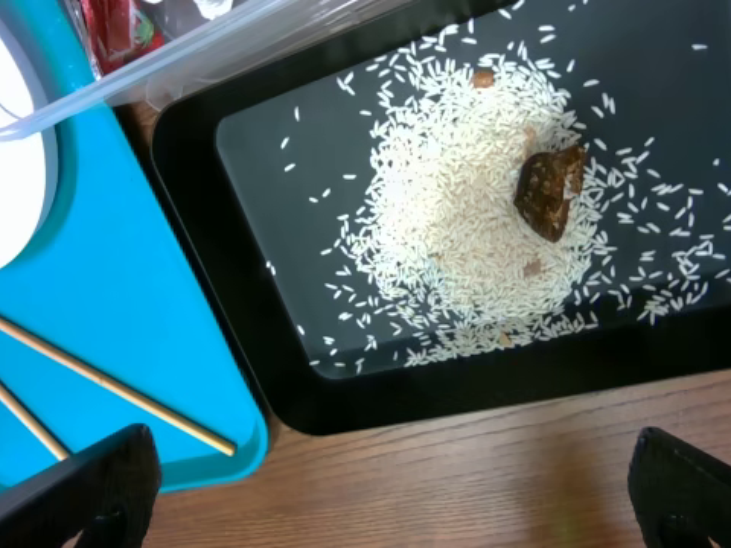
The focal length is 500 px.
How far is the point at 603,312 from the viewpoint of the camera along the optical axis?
25.2 centimetres

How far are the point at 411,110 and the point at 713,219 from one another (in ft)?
0.499

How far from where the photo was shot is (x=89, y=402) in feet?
1.205

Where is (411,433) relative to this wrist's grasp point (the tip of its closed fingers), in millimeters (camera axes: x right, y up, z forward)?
(25, -66, 217)

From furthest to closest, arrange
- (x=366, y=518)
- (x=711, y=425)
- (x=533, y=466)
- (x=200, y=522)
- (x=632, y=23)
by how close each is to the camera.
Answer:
(x=200, y=522) → (x=366, y=518) → (x=533, y=466) → (x=711, y=425) → (x=632, y=23)

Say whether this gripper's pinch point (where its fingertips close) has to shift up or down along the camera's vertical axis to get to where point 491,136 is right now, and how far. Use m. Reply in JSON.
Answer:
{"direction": "up", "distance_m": 0.100}

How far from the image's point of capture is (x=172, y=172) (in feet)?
0.804

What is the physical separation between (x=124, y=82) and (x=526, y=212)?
16.8cm

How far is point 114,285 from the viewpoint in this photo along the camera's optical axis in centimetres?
32.2

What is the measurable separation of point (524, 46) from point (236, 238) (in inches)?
6.91

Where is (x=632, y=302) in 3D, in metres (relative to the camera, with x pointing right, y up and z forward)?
(0.138, -0.015, 0.246)

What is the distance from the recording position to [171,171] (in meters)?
0.244

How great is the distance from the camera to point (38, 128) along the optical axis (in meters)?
0.176

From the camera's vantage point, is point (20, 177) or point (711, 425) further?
point (20, 177)

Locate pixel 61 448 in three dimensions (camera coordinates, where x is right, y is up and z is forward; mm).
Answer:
(-234, -135, 392)

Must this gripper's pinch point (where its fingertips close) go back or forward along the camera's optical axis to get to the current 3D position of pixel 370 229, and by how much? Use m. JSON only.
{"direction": "forward", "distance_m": 0.170}

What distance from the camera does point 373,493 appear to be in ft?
1.108

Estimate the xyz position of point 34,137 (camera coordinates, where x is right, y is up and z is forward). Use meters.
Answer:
(-0.186, 0.077, 0.285)

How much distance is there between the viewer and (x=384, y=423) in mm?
277

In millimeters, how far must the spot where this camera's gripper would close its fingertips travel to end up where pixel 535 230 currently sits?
162

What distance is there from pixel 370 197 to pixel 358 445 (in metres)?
0.167

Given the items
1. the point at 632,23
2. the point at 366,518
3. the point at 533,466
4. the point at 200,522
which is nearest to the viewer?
the point at 632,23

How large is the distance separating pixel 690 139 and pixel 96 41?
267mm

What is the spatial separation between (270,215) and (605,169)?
17.3 centimetres

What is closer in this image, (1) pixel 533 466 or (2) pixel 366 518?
(1) pixel 533 466

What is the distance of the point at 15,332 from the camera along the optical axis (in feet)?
1.166
